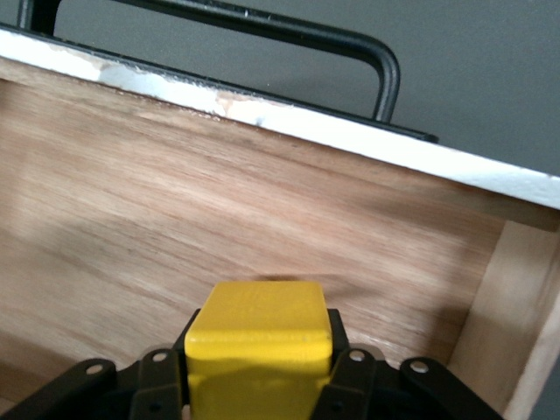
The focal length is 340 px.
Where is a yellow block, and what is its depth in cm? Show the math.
Location: (259, 340)
Edges: (185, 350), (332, 350)
Size in the image = 332 - 185 = 147 px
True size ~ 4.8 cm
Distance from the camera = focal length * true size / size in the image = 340 * 4.8 / 147 = 11.1 cm
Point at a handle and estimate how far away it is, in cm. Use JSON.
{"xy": [38, 17], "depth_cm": 14.3}
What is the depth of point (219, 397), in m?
0.113
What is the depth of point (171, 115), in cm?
13.8
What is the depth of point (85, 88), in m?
0.137
